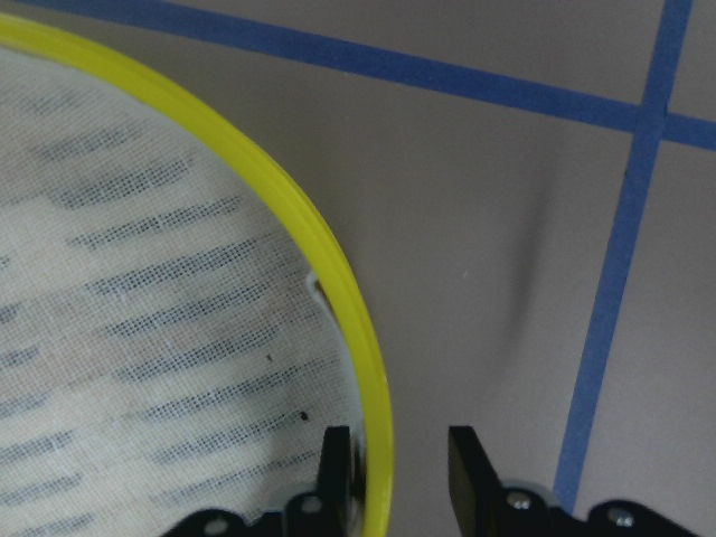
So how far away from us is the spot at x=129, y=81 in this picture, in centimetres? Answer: Approximately 12.9 cm.
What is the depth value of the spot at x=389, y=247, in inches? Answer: Approximately 7.0 in.
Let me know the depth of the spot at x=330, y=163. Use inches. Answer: Approximately 6.9 in.
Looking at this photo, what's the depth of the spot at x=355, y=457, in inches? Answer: Approximately 6.1 in.
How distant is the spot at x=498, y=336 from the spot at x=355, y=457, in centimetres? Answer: Approximately 6.7 cm.
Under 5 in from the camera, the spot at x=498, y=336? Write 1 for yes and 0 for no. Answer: 0
